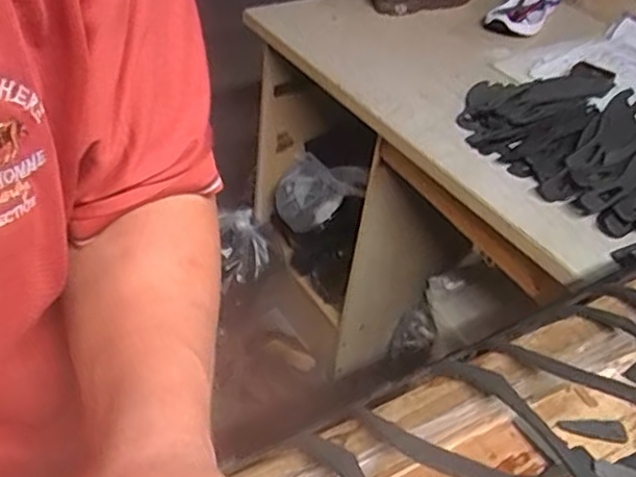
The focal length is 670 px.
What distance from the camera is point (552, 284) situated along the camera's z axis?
88.8 centimetres

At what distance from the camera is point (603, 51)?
127.7 cm

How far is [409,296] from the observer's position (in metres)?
1.49

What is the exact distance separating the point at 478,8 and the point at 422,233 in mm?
494

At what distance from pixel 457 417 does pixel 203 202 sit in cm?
20.0

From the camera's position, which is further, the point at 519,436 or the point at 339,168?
the point at 339,168

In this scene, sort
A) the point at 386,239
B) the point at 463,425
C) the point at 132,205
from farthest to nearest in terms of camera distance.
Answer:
the point at 386,239
the point at 463,425
the point at 132,205

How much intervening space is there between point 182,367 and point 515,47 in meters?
1.21

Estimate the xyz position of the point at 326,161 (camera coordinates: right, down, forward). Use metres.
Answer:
(0.017, -0.163, 1.443)

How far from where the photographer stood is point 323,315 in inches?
58.91

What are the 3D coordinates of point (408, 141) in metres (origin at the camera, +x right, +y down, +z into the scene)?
(0.135, -0.145, 1.019)

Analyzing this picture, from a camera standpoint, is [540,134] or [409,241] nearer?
[540,134]

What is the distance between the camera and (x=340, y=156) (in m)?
1.41

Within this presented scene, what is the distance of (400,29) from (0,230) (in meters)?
1.21

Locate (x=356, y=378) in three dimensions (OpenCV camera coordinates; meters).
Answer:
(0.091, 0.334, 1.601)

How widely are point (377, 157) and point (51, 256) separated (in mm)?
943

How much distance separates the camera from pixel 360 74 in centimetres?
115.0

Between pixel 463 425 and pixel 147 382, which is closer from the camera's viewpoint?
pixel 147 382

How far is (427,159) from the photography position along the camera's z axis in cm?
99.3

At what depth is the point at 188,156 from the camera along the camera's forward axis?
12.88 inches

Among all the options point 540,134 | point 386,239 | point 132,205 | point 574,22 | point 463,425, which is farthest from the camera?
point 574,22

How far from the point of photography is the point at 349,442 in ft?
1.26

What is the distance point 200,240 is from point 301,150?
1.16m
